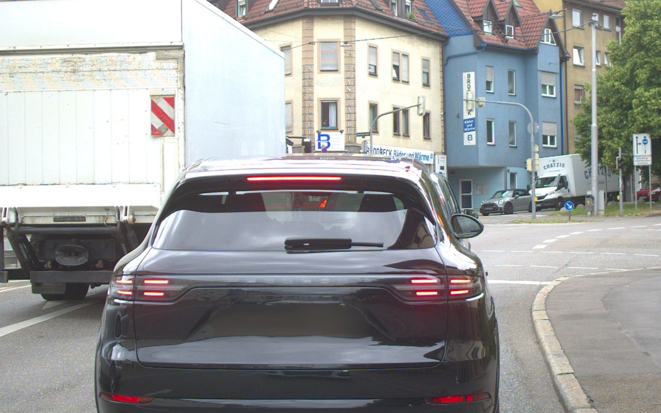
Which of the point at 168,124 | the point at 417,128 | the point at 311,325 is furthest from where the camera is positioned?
the point at 417,128

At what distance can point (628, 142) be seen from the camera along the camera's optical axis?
64.1 meters

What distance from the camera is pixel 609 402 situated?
26.7 ft

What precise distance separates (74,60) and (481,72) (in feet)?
217

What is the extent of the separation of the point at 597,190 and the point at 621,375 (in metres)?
56.2

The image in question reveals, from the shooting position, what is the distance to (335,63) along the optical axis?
69.1m

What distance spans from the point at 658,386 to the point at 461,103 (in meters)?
70.7

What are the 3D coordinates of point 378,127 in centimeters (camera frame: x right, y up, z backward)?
(270, 437, -7043)

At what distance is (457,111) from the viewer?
78.7 metres

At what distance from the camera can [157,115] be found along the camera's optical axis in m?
12.9

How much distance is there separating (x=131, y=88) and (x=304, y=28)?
2257 inches

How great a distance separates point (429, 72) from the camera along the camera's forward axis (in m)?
76.0

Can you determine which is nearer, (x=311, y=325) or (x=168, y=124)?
(x=311, y=325)

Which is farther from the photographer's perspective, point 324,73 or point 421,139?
point 421,139

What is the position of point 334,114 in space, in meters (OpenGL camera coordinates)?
(0.22, 5.36, -74.29)

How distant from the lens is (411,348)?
5.67 metres

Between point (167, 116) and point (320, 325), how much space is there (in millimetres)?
7954

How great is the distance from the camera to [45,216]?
13391mm

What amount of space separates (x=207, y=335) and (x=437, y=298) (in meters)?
1.04

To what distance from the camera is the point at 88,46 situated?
1331 centimetres

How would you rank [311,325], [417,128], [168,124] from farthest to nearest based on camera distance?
[417,128] → [168,124] → [311,325]

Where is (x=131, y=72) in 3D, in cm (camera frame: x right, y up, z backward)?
(-210, 140, -1324)

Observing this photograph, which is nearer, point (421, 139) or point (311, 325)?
point (311, 325)
